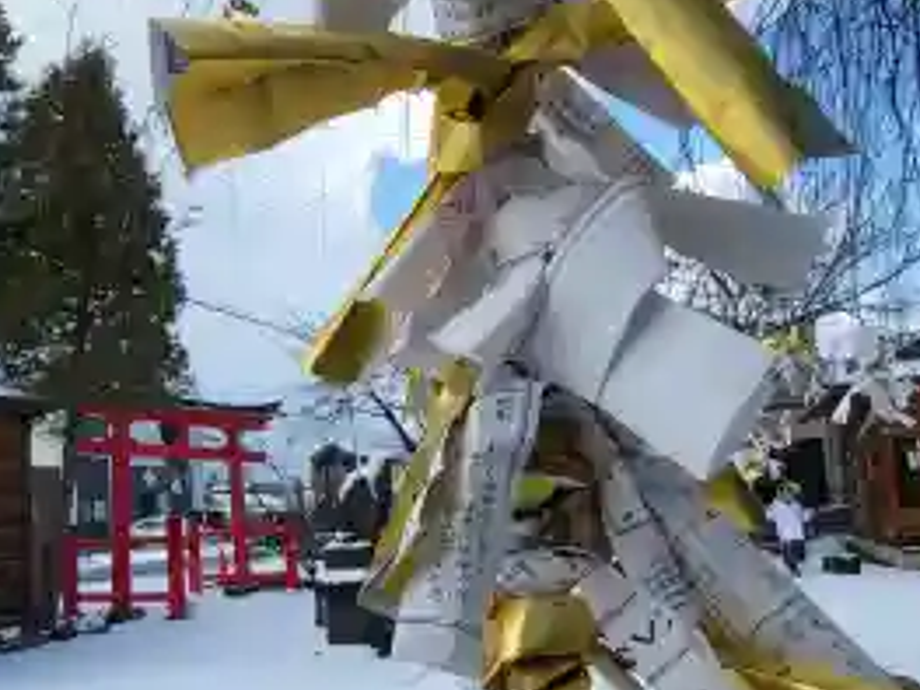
measured depth of the white paper strip located at column 470, row 530 - 10.0 inches
depth of the surface at column 561, row 502 - 10.4 inches
camera-to-surface at column 439, row 246 distance - 10.7 inches
depth at the surface at column 757, row 628 - 10.0 inches
the surface at column 344, row 64 observed depth - 9.9 inches
measured distance the white paper strip located at column 470, row 530 to the surface at column 757, row 628 - 2.5 inches
